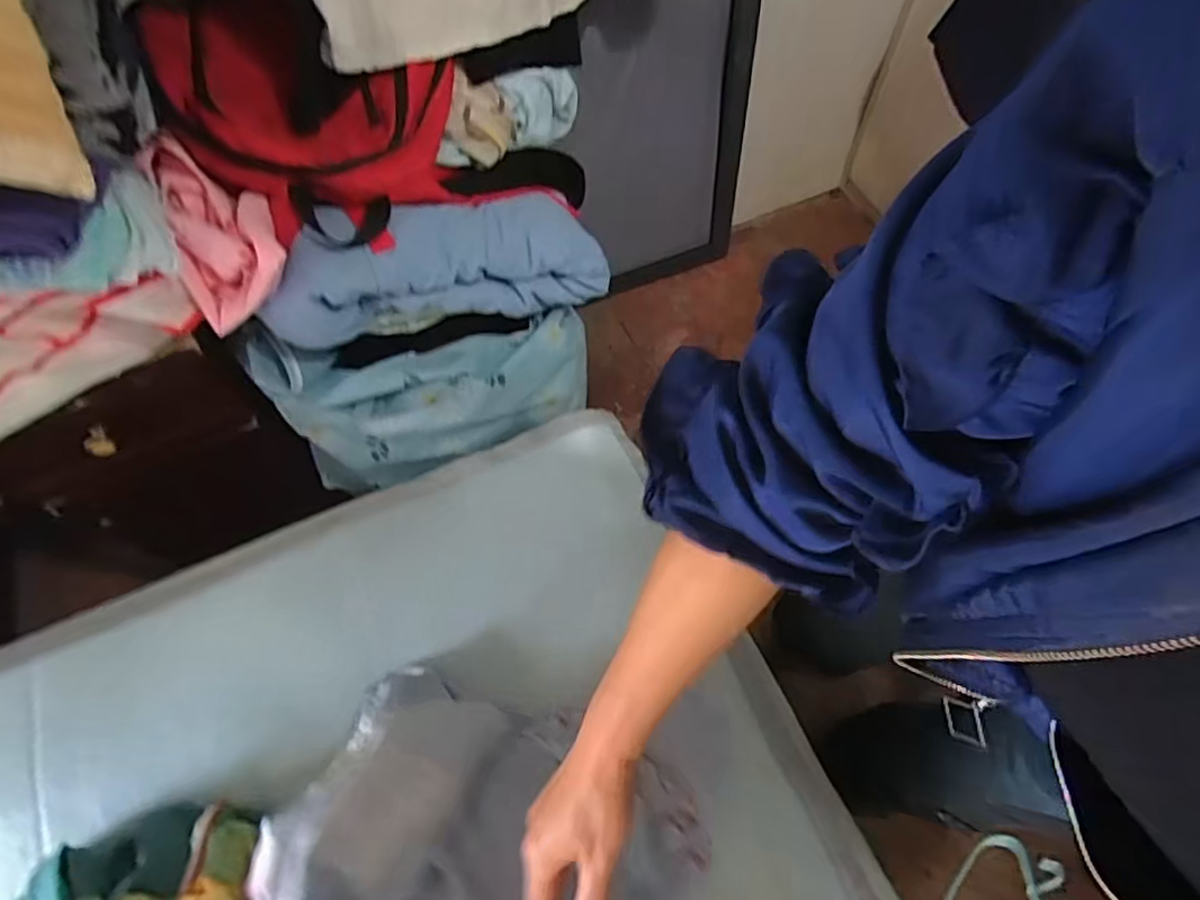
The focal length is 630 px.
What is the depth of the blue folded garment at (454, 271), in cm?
74.1
